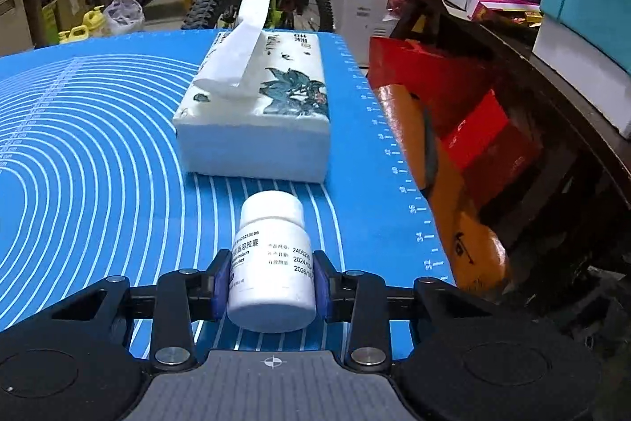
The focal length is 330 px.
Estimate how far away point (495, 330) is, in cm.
5.6
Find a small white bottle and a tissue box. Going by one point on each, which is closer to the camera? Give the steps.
Small white bottle: at (271, 289), depth: about 10.8 cm
Tissue box: at (271, 132), depth: about 18.4 cm
Depths: 10.8 < 18.4
Closer: small white bottle
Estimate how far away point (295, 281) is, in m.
0.11
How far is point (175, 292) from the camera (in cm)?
8.3
